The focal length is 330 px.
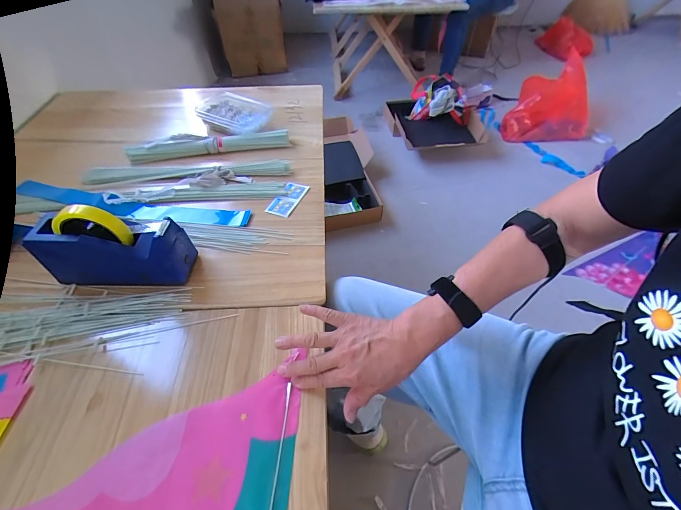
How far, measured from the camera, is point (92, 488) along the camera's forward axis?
0.35 meters

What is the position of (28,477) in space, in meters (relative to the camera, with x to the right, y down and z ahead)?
(-0.338, 0.241, 0.356)

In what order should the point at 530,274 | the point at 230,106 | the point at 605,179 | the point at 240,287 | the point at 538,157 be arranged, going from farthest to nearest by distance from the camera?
the point at 538,157 → the point at 230,106 → the point at 240,287 → the point at 530,274 → the point at 605,179

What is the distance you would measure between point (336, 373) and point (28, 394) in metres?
0.39

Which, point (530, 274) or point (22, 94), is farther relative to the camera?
point (22, 94)

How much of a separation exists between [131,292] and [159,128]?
532 millimetres

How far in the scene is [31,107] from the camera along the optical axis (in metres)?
0.87

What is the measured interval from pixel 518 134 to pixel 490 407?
1628 millimetres

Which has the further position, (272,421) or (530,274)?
(272,421)

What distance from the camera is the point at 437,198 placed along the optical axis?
1.44m

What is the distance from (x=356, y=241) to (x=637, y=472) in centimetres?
105.3

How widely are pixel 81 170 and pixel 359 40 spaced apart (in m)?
2.05

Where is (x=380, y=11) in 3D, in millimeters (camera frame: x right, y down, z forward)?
(180, -1112, 1496)

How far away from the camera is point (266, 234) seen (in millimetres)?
589

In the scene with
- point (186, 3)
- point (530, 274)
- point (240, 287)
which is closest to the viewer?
point (530, 274)

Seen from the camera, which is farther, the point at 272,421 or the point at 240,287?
the point at 240,287

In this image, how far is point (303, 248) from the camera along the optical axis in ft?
1.88

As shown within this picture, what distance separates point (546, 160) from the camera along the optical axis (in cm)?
153.6

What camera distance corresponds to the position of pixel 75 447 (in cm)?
37.5

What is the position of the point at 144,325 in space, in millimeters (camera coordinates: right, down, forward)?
(-282, 101, 473)

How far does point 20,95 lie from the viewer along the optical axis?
0.85 m

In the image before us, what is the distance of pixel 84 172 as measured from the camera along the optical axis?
0.70 m

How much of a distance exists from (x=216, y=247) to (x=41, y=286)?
0.883 ft
